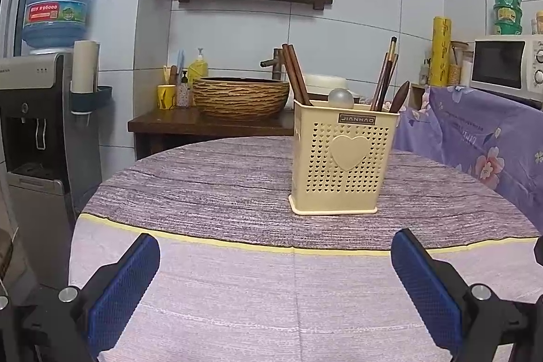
Query: Estimate the true distance between the microwave at (512, 66) and the woven basin at (227, 98). In centimeters, please. Roughly is fine.
Result: 110cm
Query: Can you estimate how long the woven basin at (227, 98) is? In centimeters, please. Roughly is fine.
Result: Somewhere around 35cm.
Query: Could you tell me whether the woven basin at (227, 98) would fit into a gap 30cm wide?
Result: Yes
